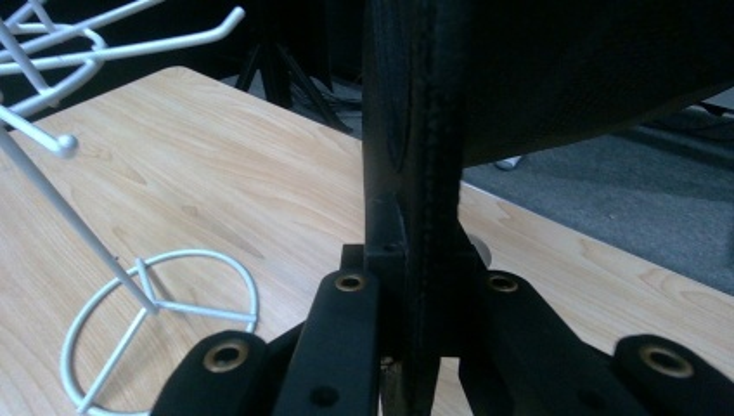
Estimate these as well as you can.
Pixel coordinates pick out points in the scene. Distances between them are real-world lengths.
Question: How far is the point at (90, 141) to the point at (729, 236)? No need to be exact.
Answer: 1.6 metres

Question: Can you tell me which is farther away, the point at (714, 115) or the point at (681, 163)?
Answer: the point at (714, 115)

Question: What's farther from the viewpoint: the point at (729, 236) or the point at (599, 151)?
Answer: the point at (599, 151)

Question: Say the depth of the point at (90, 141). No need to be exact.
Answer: 0.5 metres

